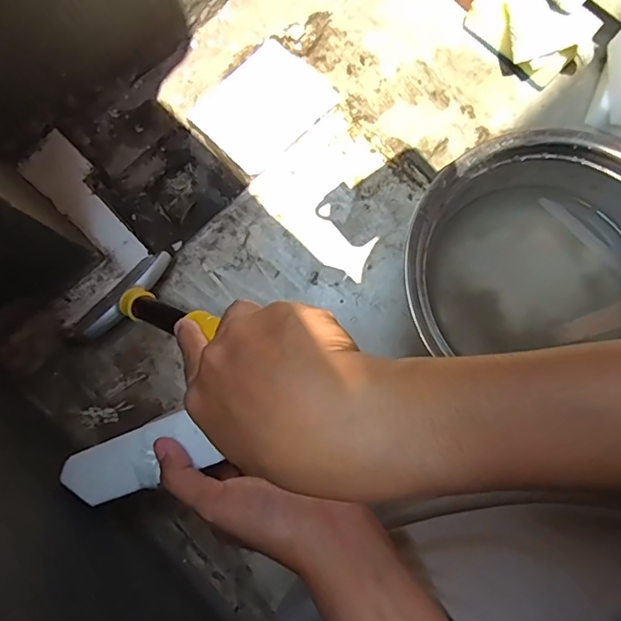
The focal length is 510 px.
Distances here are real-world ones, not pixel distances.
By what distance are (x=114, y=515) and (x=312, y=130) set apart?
36.6cm

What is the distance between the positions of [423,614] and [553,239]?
320 mm

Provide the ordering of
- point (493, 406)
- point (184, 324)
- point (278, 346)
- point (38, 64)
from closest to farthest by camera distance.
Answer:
point (493, 406), point (278, 346), point (184, 324), point (38, 64)

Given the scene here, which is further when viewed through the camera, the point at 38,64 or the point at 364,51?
the point at 364,51

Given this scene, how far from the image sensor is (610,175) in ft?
1.33

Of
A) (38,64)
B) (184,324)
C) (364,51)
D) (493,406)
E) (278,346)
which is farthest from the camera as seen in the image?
(364,51)

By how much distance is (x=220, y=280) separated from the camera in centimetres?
44.9

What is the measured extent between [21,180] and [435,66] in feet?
1.31

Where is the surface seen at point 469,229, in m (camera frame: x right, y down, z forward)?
(0.136, -0.070, 0.433)

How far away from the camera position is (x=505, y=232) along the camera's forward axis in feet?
1.44

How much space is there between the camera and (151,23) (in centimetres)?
47.9

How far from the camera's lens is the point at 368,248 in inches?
17.99

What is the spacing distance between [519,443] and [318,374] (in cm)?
7.4

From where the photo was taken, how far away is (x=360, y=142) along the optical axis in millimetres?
477

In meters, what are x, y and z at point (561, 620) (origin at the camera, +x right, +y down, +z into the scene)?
(0.144, 0.177, 0.289)

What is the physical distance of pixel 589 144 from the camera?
0.40 metres

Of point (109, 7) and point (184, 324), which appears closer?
point (184, 324)

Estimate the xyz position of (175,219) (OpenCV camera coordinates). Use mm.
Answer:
(-144, -97, 537)

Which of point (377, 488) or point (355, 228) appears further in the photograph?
point (355, 228)

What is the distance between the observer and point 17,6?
1.249 ft

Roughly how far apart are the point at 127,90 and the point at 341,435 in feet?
1.54

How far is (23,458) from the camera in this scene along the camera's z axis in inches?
13.12
